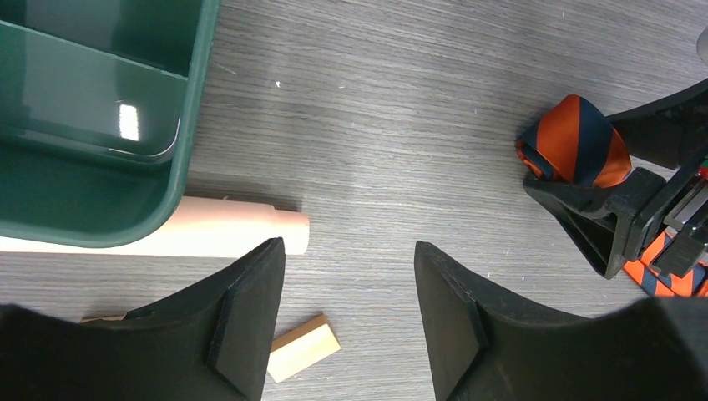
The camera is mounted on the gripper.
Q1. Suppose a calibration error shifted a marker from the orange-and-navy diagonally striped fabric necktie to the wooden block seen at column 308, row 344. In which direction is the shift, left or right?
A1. Left

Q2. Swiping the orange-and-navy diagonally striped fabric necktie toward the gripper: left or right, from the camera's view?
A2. Left

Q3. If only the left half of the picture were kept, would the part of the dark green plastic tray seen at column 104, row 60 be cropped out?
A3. No

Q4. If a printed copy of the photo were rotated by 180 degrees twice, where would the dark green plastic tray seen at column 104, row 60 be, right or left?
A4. Left

